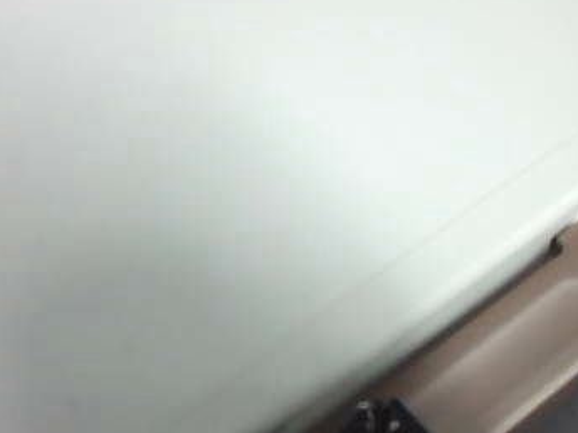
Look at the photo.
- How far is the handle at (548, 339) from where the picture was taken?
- 15.6 centimetres.
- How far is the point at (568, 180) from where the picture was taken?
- 16.0 centimetres.
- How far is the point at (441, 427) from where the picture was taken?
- 14.9 centimetres.
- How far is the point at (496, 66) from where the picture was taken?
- 17.8 centimetres.
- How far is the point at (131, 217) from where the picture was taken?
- 16.7 centimetres.
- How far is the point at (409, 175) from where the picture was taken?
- 16.5 centimetres.
